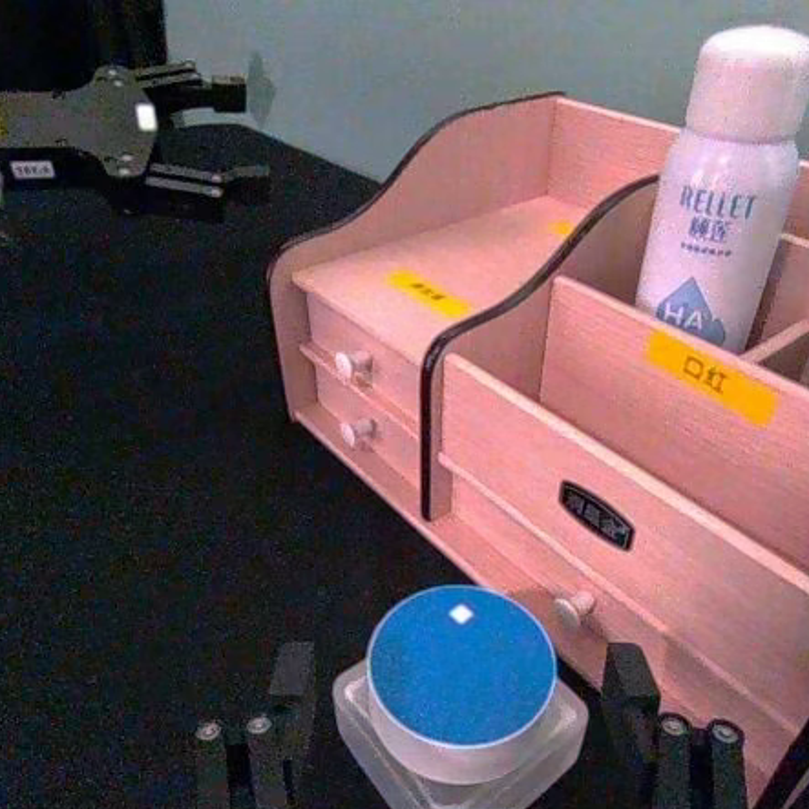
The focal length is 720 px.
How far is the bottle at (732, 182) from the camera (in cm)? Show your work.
True size ≈ 4.2 cm
Opposite edges: (665, 162), (791, 200)
Size in pixels = √((791 - 665)² + (200 - 162)²) = 132 px
Depth = focal length · true size / size in pixels = 720 · 4.2 / 132 = 22.9 cm
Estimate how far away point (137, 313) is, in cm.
47.7
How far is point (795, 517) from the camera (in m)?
0.238
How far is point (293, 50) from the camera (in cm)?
71.1
